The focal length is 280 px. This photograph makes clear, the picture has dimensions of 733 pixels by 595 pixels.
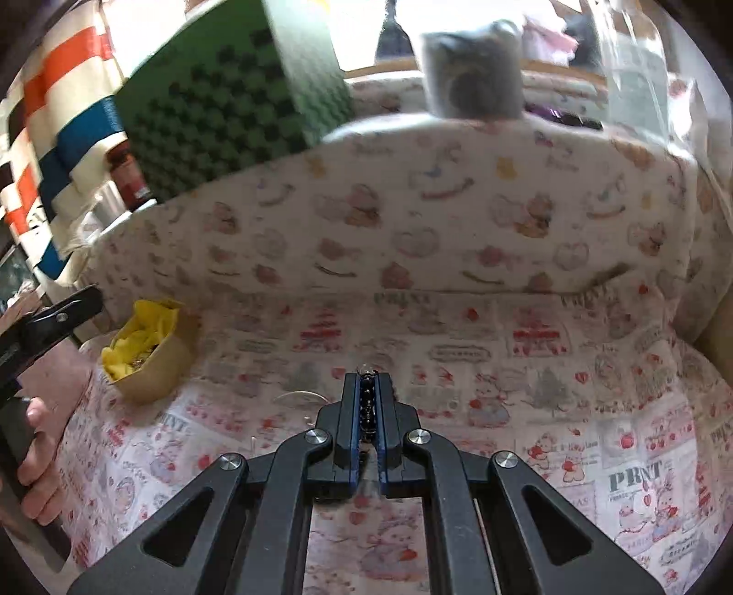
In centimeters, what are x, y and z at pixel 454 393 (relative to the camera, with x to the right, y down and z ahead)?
(5.6, 5.4, 16.8)

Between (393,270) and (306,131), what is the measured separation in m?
0.136

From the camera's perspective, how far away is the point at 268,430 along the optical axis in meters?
0.174

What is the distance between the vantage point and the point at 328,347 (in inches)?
8.78

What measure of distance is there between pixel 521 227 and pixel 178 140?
272mm

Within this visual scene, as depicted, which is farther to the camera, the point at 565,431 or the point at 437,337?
the point at 437,337

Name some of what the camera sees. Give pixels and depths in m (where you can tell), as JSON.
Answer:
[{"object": "printed cloth", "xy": [504, 366], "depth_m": 0.174}, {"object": "dark beaded chain", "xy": [368, 403]}]

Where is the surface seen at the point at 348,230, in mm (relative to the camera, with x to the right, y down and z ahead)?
(-15, -63, 219)

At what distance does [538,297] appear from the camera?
21.6 cm

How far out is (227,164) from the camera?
16.7cm

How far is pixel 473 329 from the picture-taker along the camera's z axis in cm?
20.5

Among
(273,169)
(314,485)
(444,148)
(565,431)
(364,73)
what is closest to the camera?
(314,485)

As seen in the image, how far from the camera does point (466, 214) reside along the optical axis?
18.9 centimetres

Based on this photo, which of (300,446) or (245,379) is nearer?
(300,446)

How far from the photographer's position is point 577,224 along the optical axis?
0.165 metres

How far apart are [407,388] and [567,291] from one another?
0.174m

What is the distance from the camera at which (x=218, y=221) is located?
235mm

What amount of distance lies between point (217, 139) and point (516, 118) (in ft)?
0.703
